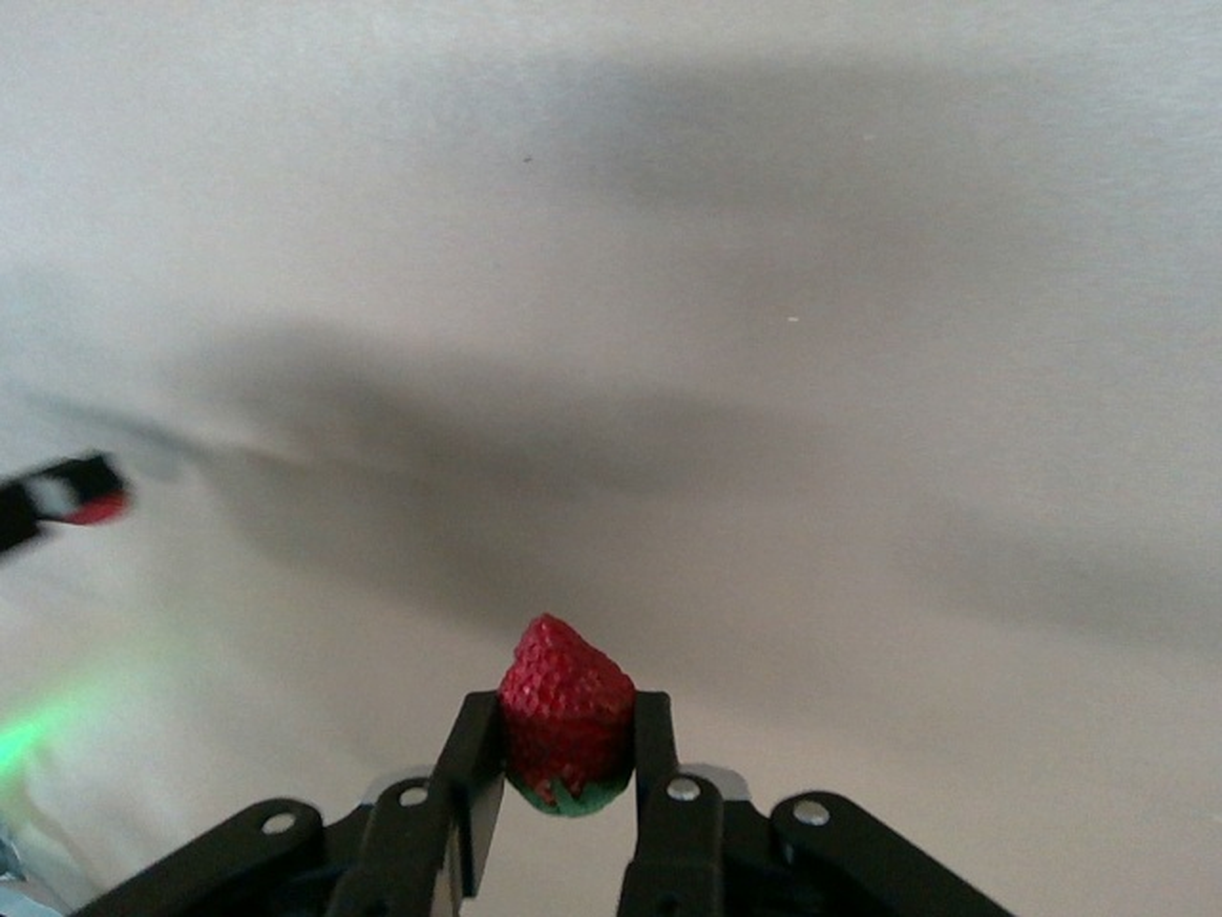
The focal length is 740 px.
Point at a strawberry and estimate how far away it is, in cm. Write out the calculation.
Pixel: (566, 698)
Edges: (560, 812), (570, 627)
Span in pixels = sqrt((570 - 560)**2 + (812 - 627)**2) = 185 px
Real span ~ 3.7 cm
Distance = focal length * real span / span in pixels = 740 * 3.7 / 185 = 14.8 cm
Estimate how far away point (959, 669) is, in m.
0.26
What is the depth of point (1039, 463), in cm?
22.2
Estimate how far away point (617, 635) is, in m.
0.32
